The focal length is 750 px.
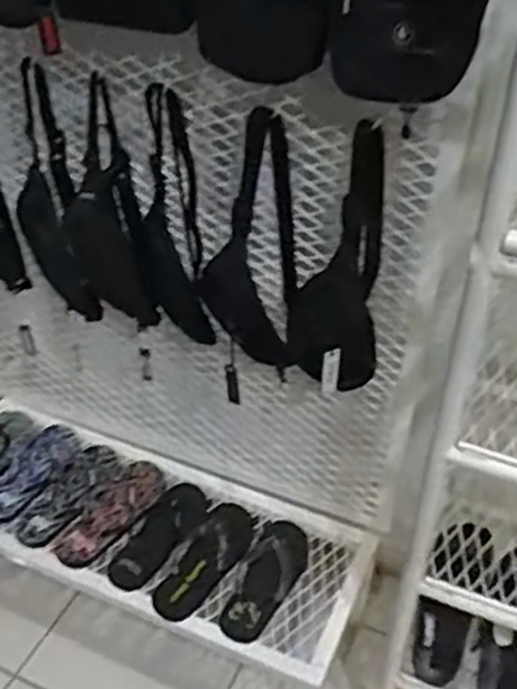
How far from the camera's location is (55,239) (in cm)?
135.3

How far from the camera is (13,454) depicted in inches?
60.81

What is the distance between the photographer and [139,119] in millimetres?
1134

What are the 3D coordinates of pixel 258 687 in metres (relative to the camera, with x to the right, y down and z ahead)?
(0.001, 0.673, 1.480)

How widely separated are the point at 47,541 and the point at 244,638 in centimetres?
41.1

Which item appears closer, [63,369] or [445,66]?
[445,66]

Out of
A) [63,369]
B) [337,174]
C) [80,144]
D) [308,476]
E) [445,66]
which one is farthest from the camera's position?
[63,369]

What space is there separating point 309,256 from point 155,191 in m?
0.27

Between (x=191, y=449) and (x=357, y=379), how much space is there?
473 millimetres

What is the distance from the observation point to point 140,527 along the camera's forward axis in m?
1.42

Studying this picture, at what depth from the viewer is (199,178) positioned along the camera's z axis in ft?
3.84

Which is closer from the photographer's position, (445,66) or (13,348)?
(445,66)

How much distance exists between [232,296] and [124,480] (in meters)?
0.52

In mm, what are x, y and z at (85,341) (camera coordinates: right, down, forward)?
(-334, -5, 1464)

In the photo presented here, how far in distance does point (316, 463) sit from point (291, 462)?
0.151 ft

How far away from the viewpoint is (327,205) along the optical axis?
1113 mm

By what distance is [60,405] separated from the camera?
1.62 m

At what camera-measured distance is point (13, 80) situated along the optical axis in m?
1.16

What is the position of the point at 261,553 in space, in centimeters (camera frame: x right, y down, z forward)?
(0.5, 37.8, 135.7)

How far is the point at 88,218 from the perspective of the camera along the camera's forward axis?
128.9 centimetres

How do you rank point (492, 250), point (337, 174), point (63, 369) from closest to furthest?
1. point (492, 250)
2. point (337, 174)
3. point (63, 369)

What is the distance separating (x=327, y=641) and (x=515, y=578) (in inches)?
14.16

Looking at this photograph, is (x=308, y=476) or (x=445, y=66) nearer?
(x=445, y=66)
